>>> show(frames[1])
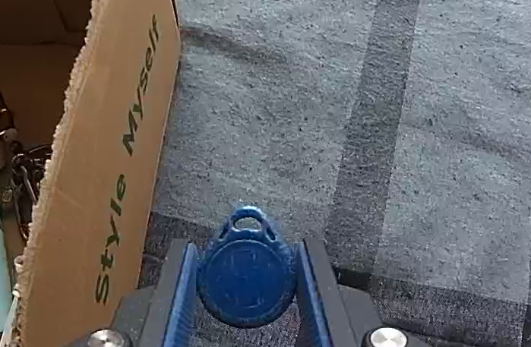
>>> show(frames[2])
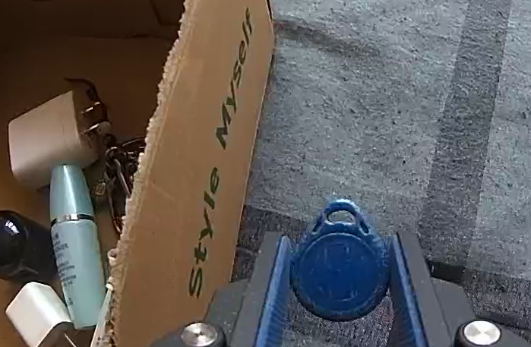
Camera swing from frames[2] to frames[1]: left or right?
Right
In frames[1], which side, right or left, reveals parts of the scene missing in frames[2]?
Right
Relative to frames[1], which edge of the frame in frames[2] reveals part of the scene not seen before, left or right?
Left
